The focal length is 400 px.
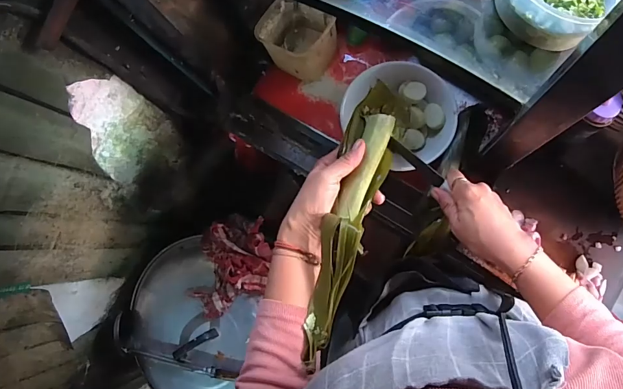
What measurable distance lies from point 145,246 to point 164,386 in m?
0.276

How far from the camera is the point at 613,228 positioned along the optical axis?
0.455 meters

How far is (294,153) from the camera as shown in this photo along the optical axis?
23.18 inches

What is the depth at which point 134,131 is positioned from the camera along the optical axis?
0.551 metres

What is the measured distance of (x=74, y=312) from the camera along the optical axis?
0.588m

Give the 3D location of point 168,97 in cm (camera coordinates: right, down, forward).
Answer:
(-21.5, -14.9, 55.7)

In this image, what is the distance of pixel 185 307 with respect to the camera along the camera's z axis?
63.8 centimetres

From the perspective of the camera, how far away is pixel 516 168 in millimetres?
504

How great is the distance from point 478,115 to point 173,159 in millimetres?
514

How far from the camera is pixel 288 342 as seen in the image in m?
0.384

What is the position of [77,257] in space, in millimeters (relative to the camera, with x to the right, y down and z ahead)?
(-381, 84, 555)

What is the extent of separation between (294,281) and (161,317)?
1.206 ft

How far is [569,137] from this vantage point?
42.1 centimetres

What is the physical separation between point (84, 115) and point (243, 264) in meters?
0.322

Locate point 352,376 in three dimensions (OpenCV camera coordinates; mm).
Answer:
(25, 121, 245)

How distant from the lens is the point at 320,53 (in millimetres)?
544
